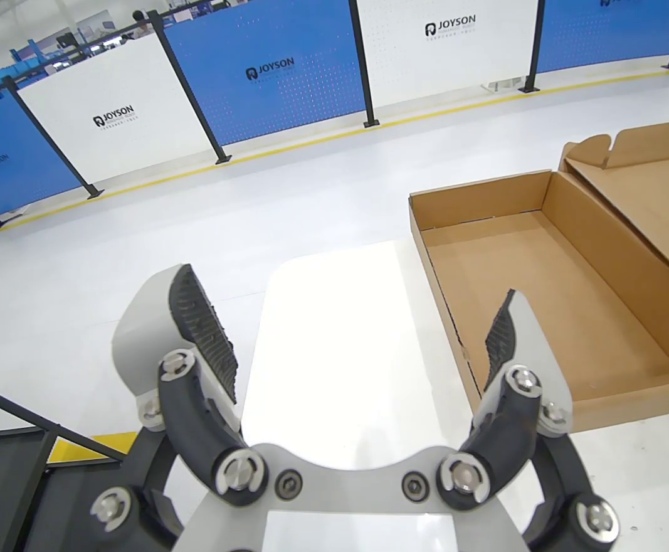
Along the camera's viewing axis, the point at 483,145 is 1.9 m out.
Along the camera's viewing axis, the point at 24,281 is 2.0 m out.
Along the camera's viewing axis, the point at 367,266 is 0.4 m out.
Along the camera's viewing axis, the point at 418,84 is 2.3 m out.
Along the camera's viewing axis, the point at 71,383 is 1.4 m out.
Along the camera's viewing axis, the point at 141,100 is 2.2 m out.
In this image, the depth of the point at 225,186 is roughly 2.3 m.
